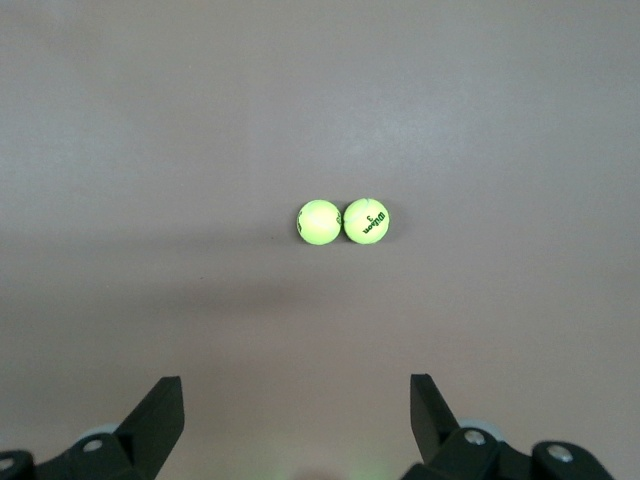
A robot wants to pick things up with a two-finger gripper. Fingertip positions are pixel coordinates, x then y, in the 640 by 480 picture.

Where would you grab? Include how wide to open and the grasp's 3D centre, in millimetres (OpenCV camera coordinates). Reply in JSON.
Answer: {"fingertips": [[313, 247], [322, 194]], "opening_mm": 81, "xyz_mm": [-6, -31, 589]}

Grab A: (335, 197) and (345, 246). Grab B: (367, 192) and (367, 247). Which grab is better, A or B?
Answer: B

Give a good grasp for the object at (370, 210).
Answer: [[364, 191], [368, 248]]

